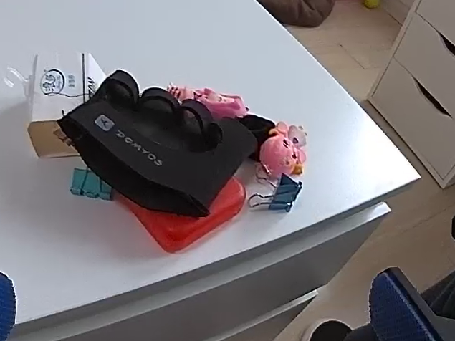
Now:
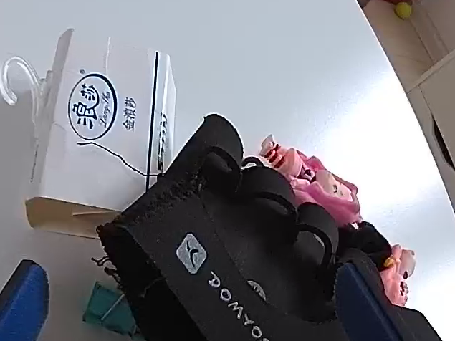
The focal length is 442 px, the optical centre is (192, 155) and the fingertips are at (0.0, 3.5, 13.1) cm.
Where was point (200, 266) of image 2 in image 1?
[110, 127]
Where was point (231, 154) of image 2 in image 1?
[127, 84]
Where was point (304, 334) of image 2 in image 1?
[189, 160]
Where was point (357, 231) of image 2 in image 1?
[241, 118]
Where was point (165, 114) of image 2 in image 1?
[91, 78]
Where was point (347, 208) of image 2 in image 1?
[229, 107]
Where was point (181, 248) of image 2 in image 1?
[98, 120]
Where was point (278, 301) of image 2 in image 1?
[171, 146]
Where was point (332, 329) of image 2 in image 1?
[212, 158]
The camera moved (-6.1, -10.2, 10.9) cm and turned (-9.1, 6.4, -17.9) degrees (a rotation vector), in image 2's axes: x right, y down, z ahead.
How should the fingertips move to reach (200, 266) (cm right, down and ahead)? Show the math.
Match in image 1: (110, 127)
Lens distortion: small
Corrected for the turn = (110, 127) rotated by (9.1, -6.4, 17.9) degrees = (80, 21)
Parallax in y = 21 - 266 = -245 px
Pixels from centre = 21 - 155 = -134 px
Depth = (focal length * move down - pixels from centre * move ahead) / parallax = (442 * (-10.2) - (-134) * 10.9) / (-245) = (-4508.4 - (-1460.6)) / (-245) = -3047.8 / (-245) = 12.4 cm
Right of the camera = (x - centre x) * depth / focal length = (200 - 192) * 12.4 / 442 = 0.2 cm
Down from the camera = (y - centre y) * depth / focal length = (266 - 155) * 12.4 / 442 = 3.1 cm
From the fingertips = (right, down, depth) - fingertips = (0.2, 3.1, 12.4) - (0.0, 3.5, 13.1) = (0.2, -0.4, -0.7) cm
Would closing now pinch that exact spot? yes
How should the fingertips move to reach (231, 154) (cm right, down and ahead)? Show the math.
Match in image 1: (127, 84)
Lens distortion: small
Corrected for the turn = (127, 84) rotated by (9.1, -6.4, 17.9) degrees = (110, -18)
Parallax in y = -18 - 154 = -172 px
Pixels from centre = -18 - 155 = -173 px
Depth = (focal length * move down - pixels from centre * move ahead) / parallax = (442 * (-10.2) - (-173) * 10.9) / (-172) = (-4508.4 - (-1885.7)) / (-172) = -2622.7 / (-172) = 15.2 cm
Right of the camera = (x - centre x) * depth / focal length = (231 - 192) * 15.2 / 442 = 1.3 cm
Down from the camera = (y - centre y) * depth / focal length = (154 - 155) * 15.2 / 442 = 0.0 cm
From the fingertips = (right, down, depth) - fingertips = (1.3, 0.0, 15.2) - (0.0, 3.5, 13.1) = (1.3, -3.5, 2.1) cm
Would closing now pinch that exact spot? no
